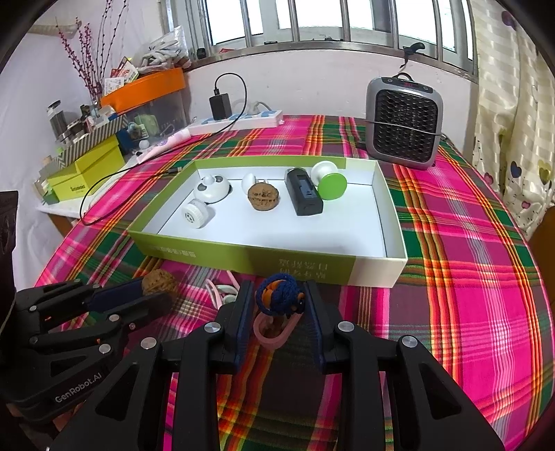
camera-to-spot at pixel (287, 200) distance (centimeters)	23
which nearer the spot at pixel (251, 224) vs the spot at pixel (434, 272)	spot at pixel (434, 272)
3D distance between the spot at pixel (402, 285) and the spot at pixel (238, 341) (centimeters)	14
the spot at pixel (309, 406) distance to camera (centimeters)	10
